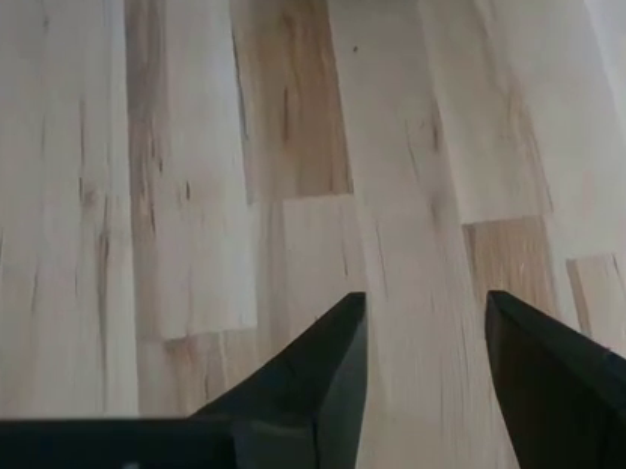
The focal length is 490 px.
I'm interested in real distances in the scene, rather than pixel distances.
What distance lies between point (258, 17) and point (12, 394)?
0.175 m

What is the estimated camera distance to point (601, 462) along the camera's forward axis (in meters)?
0.056

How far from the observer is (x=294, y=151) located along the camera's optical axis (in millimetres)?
208

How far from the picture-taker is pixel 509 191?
206 mm

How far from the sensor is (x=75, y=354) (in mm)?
188

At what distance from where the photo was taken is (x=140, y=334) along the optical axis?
19.0cm

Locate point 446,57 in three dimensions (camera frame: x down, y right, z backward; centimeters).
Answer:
(-8.3, 6.2, -22.0)

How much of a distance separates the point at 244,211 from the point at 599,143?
165 mm

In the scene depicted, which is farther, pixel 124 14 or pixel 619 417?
pixel 124 14

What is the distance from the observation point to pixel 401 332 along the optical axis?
191mm

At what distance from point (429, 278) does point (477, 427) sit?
0.199 ft

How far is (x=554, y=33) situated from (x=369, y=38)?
0.094 m

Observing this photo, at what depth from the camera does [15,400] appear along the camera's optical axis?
0.184 meters

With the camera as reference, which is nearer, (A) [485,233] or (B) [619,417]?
(B) [619,417]

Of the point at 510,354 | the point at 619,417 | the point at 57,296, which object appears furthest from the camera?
the point at 57,296

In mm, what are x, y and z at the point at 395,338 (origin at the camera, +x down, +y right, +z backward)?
(41, 33, -191)

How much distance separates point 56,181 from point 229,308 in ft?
0.272

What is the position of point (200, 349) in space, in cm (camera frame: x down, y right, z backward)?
(4.2, -4.0, -18.9)

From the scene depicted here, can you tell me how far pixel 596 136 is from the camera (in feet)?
0.699

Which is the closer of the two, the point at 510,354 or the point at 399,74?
the point at 510,354

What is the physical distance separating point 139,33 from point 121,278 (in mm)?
105

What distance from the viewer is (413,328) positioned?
0.629 ft

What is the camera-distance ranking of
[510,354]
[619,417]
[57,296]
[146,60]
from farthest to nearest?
[146,60] > [57,296] > [510,354] > [619,417]
